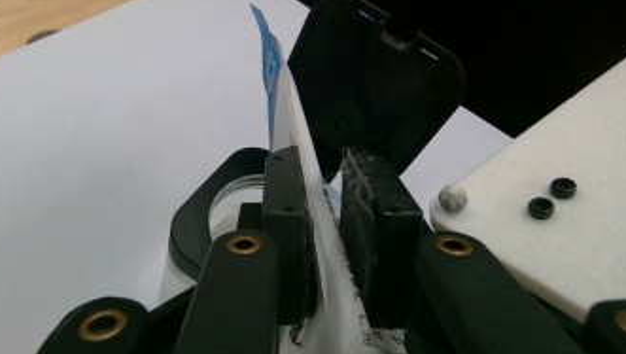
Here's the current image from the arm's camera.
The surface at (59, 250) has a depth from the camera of 22.1 cm.
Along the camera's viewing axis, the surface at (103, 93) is 29.5 cm out.
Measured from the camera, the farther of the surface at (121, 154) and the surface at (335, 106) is the surface at (121, 154).
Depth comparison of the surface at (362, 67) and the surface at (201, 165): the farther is the surface at (201, 165).
